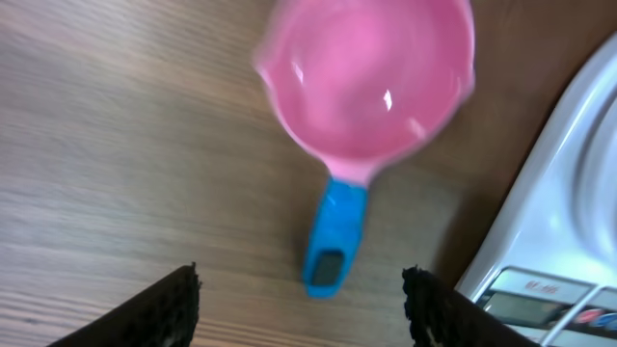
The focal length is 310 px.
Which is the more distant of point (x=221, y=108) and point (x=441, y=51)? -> Point (x=221, y=108).
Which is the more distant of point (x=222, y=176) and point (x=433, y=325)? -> Point (x=222, y=176).
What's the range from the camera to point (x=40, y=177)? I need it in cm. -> ~14.4cm.
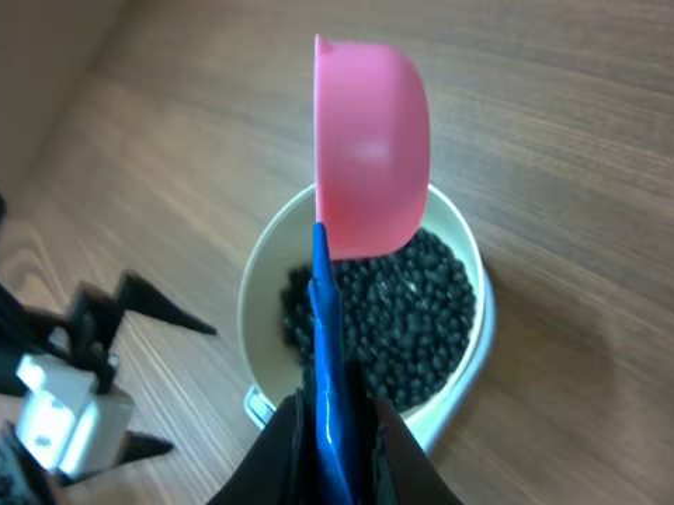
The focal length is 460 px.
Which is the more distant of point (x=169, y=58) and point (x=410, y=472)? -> Point (x=169, y=58).
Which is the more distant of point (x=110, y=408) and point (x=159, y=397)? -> Point (x=159, y=397).
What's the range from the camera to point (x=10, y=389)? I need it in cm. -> ~26.5cm.
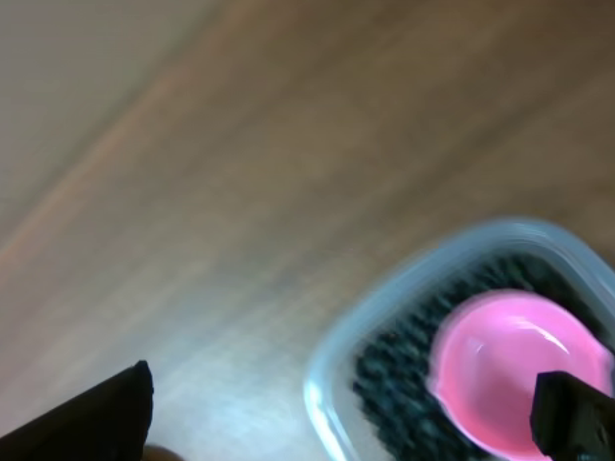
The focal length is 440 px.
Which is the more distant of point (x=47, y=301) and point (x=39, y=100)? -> Point (x=47, y=301).
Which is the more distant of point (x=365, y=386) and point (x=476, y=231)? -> Point (x=365, y=386).
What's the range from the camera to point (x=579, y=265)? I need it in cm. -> ~18.1cm.
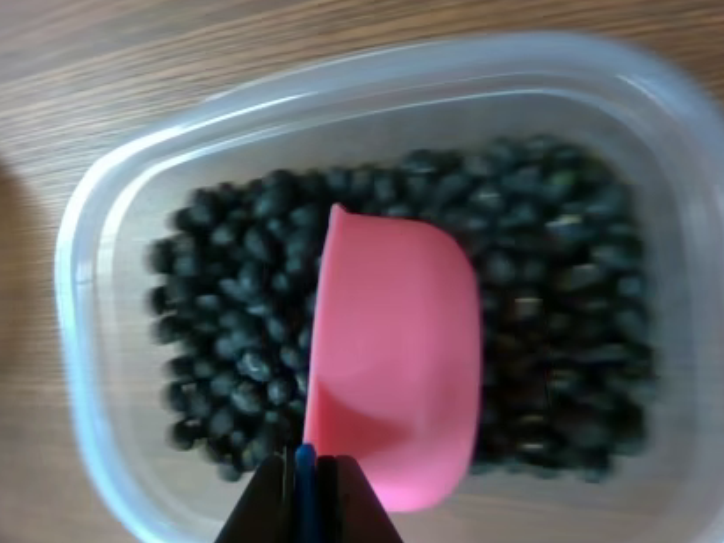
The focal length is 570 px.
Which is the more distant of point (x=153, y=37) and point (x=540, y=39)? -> Point (x=153, y=37).
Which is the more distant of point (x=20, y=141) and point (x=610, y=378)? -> Point (x=20, y=141).
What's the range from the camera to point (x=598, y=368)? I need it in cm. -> ~14.6cm.
